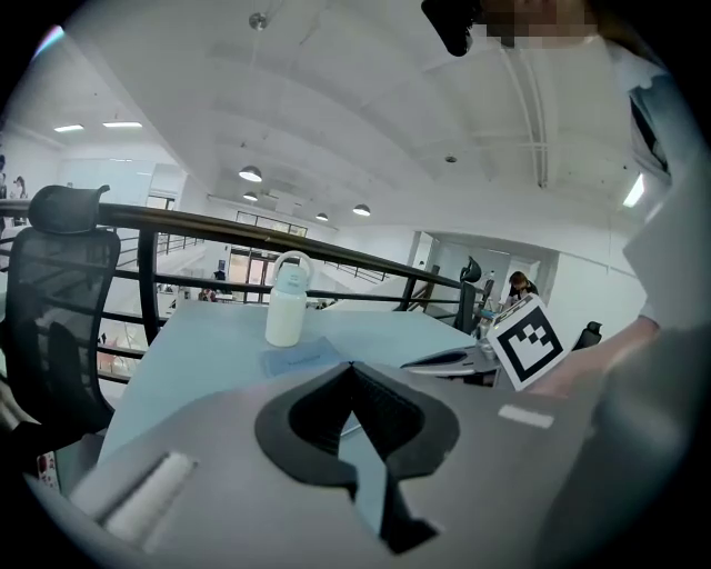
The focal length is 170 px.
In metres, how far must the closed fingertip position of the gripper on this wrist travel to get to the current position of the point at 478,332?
0.170

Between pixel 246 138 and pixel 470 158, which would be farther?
pixel 246 138

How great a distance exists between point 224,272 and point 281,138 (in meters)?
5.463

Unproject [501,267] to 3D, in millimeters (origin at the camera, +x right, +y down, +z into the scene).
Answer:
(4657, -439, 4128)

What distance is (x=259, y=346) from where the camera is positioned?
0.340 meters

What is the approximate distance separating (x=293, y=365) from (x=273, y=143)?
505.9 centimetres

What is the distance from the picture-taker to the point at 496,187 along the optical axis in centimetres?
281.6

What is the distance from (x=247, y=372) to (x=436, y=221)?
194.11 inches

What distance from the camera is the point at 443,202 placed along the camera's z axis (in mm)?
3883

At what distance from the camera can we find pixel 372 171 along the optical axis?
4262 millimetres

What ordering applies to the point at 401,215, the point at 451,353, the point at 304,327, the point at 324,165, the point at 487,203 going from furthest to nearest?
the point at 401,215, the point at 324,165, the point at 487,203, the point at 304,327, the point at 451,353

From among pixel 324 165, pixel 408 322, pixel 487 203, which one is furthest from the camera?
pixel 324 165

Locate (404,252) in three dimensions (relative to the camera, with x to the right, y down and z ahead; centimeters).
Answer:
(167.3, -88.2, 496.1)

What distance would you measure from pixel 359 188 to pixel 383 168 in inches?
56.30

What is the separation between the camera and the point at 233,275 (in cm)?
626.3

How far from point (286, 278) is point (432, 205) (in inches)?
195.51

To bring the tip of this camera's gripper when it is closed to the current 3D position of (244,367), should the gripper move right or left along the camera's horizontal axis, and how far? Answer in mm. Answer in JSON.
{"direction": "left", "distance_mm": 206}

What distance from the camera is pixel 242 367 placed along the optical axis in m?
0.263

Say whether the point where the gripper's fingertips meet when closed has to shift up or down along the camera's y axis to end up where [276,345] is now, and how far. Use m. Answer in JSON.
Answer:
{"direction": "down", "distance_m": 0.095}

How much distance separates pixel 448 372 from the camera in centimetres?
15.2

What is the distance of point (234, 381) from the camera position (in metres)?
0.227

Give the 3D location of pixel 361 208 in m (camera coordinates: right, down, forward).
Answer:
(0.318, -2.067, 4.498)

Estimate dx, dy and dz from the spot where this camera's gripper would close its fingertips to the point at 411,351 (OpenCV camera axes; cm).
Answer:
(19.1, 17.5, 39.2)

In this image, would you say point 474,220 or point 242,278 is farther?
point 242,278

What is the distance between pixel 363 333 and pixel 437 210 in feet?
15.366

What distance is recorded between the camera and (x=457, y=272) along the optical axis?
16.730 feet
